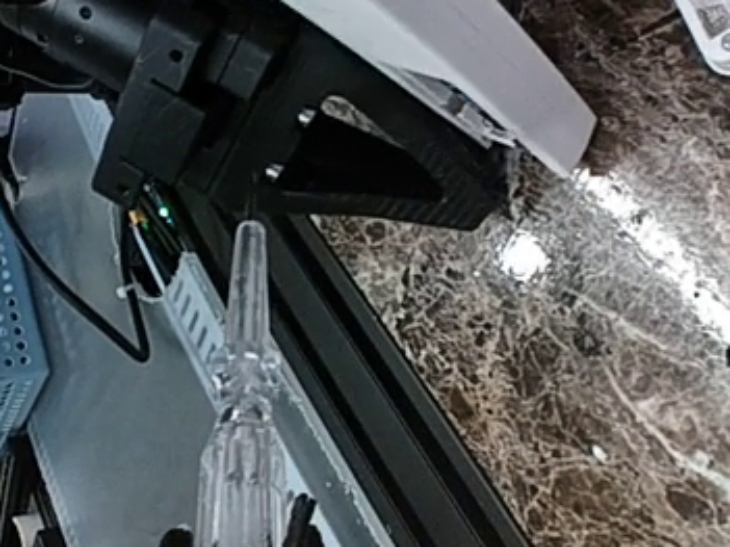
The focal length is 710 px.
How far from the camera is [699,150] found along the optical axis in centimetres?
16.7

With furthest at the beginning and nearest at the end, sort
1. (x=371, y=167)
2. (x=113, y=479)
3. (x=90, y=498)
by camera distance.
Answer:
(x=90, y=498), (x=113, y=479), (x=371, y=167)

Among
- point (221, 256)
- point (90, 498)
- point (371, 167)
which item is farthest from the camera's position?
point (90, 498)

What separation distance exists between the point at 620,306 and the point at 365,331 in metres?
0.108

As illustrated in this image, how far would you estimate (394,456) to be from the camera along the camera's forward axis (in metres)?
0.264

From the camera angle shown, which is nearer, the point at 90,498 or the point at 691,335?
the point at 691,335

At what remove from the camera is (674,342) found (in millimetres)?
178

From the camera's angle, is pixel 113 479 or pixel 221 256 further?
pixel 113 479

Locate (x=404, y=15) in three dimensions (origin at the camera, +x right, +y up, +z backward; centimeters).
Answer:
(0.8, 4.3, -11.6)

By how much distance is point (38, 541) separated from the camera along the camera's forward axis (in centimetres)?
60.8

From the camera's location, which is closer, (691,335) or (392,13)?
(392,13)

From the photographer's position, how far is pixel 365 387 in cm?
27.2

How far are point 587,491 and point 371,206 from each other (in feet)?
0.351

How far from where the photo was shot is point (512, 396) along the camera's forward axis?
22.2 centimetres

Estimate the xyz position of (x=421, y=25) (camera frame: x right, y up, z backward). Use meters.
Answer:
(0.011, 0.043, -0.120)

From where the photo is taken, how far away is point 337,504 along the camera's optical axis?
284 mm

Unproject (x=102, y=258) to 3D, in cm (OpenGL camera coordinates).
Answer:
(-17.8, 0.8, -46.3)

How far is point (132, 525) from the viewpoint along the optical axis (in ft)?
1.544

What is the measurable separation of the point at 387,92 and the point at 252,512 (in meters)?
0.115

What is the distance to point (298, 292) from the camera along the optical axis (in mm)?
300

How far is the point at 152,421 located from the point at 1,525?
0.514 meters

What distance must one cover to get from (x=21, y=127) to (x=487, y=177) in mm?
553

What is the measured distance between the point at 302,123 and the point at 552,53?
7.7 cm
